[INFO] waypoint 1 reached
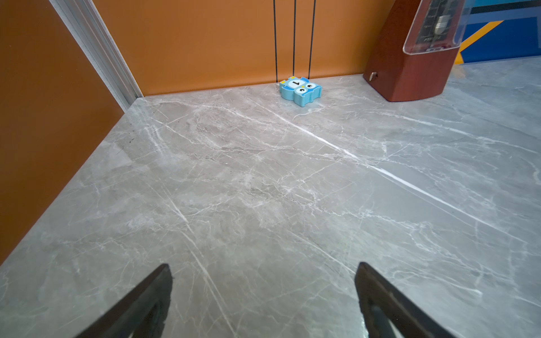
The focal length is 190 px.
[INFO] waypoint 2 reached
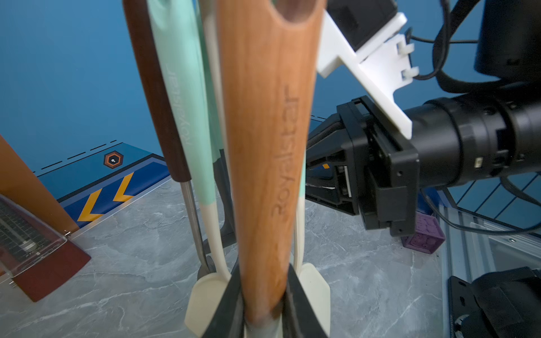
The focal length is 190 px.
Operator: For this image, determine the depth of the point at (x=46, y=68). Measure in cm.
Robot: 36.9
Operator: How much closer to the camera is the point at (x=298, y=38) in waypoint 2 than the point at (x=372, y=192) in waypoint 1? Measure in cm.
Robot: 16.9
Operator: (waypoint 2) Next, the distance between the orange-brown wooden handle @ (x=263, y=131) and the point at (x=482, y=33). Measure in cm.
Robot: 15.4
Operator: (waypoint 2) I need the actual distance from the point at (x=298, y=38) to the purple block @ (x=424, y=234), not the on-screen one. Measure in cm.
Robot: 50.8
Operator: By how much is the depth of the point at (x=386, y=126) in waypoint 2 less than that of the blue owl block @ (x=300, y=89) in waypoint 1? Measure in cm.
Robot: 20.5
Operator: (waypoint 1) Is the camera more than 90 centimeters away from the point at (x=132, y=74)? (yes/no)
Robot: no
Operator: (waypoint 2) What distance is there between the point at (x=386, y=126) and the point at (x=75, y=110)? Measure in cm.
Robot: 59.1
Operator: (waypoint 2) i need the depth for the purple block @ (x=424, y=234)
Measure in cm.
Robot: 39.4
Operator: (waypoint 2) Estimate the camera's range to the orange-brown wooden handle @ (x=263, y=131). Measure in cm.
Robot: 4.4
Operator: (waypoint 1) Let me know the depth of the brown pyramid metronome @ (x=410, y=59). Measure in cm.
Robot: 27.2
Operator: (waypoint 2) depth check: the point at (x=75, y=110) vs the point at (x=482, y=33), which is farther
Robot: point at (x=75, y=110)
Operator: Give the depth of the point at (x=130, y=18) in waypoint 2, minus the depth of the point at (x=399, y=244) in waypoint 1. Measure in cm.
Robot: -8.7
